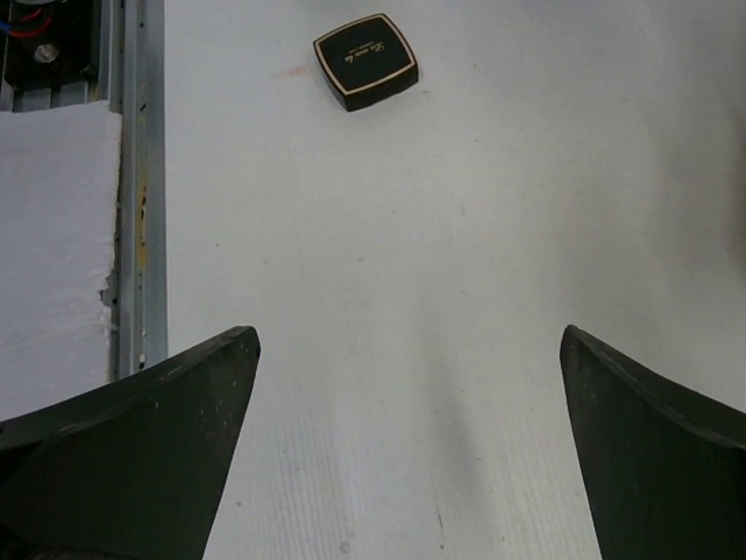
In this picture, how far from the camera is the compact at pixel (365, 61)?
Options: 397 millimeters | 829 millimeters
397 millimeters
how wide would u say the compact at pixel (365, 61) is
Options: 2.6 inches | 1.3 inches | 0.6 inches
2.6 inches
